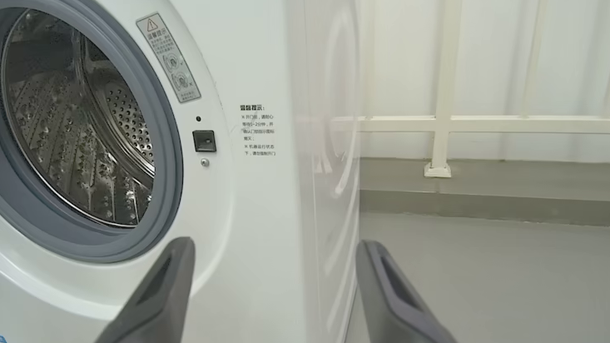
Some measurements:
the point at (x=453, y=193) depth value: 112.1 centimetres
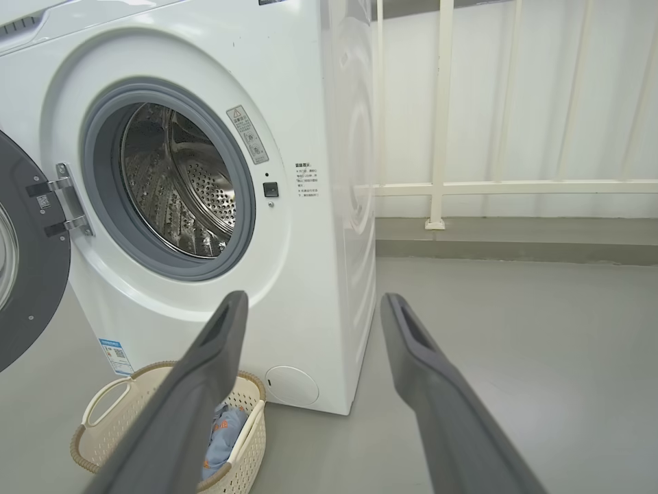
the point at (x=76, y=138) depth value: 51.8 centimetres
